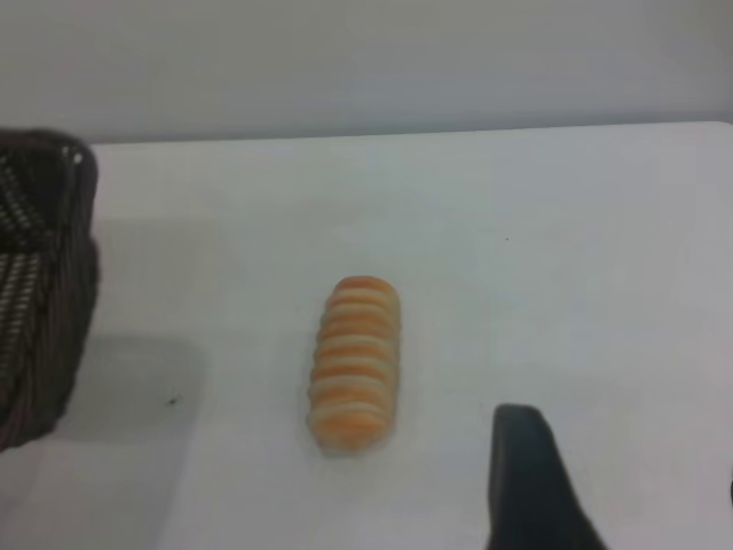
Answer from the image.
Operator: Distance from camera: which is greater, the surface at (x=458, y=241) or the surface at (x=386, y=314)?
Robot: The surface at (x=458, y=241).
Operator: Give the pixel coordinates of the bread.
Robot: (x=356, y=361)
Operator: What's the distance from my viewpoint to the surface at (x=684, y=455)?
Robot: 47.0 cm.
